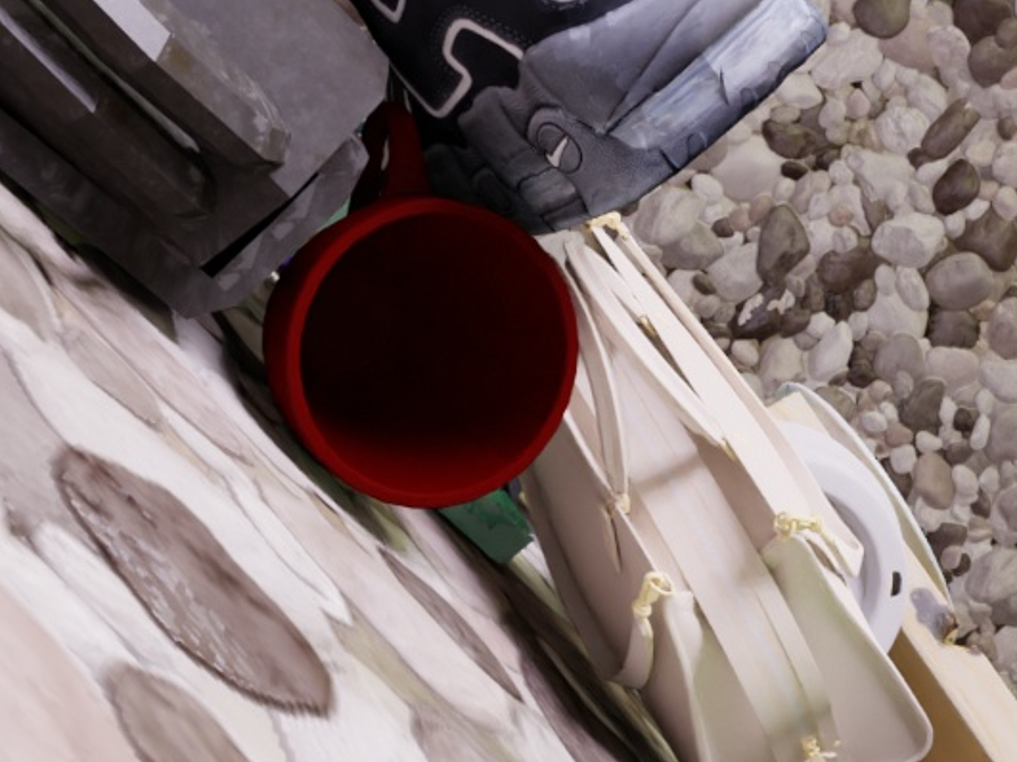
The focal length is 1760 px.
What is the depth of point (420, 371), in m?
0.671
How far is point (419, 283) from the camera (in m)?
0.481
